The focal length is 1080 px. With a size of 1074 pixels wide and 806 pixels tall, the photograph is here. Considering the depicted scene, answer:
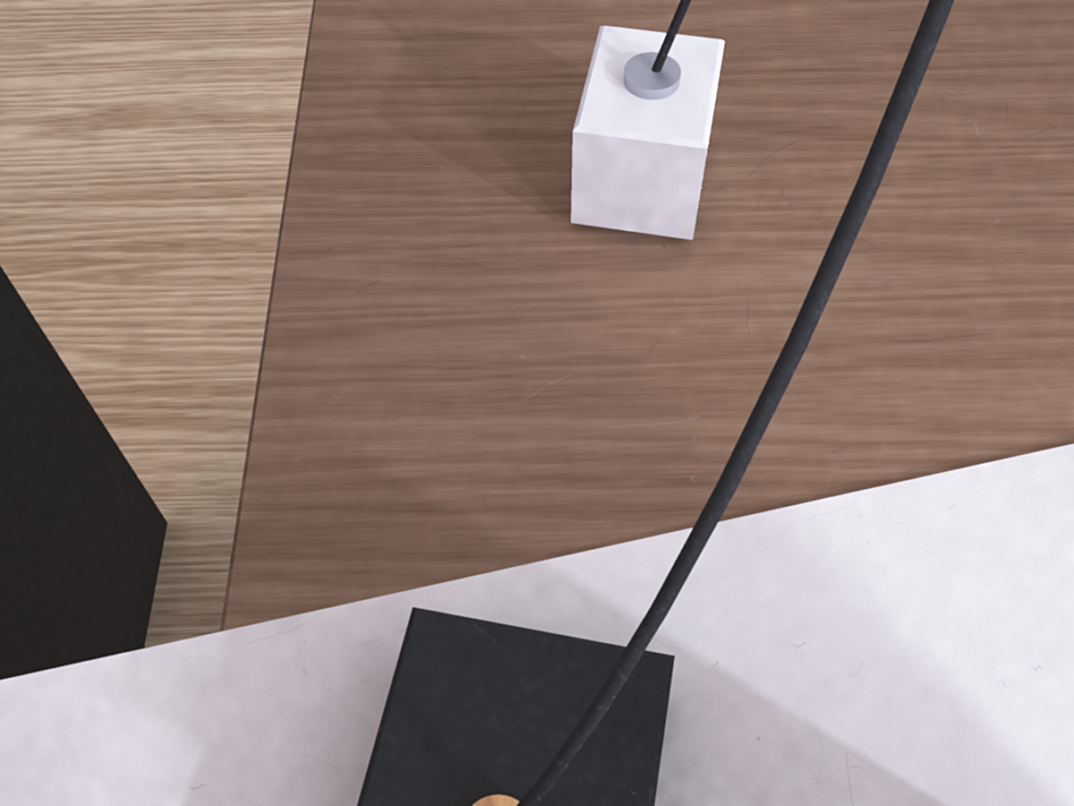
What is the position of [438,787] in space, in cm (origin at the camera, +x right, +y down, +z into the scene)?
(-2.8, 11.0, 30.9)

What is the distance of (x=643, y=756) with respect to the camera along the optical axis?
0.31m

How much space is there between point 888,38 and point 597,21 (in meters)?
0.15

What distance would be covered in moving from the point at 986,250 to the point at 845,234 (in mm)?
309

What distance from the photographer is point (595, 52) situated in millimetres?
452

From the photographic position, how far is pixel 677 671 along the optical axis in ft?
1.19

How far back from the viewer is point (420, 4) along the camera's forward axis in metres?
0.56

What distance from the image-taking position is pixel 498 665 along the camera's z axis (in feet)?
1.08

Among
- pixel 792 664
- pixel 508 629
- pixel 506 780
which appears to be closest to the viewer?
pixel 506 780

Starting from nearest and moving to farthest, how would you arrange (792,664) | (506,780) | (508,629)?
(506,780), (508,629), (792,664)

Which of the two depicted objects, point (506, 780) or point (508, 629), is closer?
point (506, 780)

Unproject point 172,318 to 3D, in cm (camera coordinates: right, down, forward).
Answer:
(-49.5, -11.5, 147.2)

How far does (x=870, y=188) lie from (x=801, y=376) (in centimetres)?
24.8

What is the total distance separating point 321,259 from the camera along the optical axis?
1.537ft

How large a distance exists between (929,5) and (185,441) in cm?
129.1

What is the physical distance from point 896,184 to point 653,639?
0.811 feet

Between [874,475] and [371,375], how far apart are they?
0.20 metres

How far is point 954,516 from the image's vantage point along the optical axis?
1.292 ft

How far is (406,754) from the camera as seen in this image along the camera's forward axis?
0.31 m

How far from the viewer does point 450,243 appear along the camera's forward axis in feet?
1.55

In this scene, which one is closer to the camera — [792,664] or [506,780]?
[506,780]

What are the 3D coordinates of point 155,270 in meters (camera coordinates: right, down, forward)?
(-0.534, -0.185, 1.519)

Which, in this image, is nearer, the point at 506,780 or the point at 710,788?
the point at 506,780
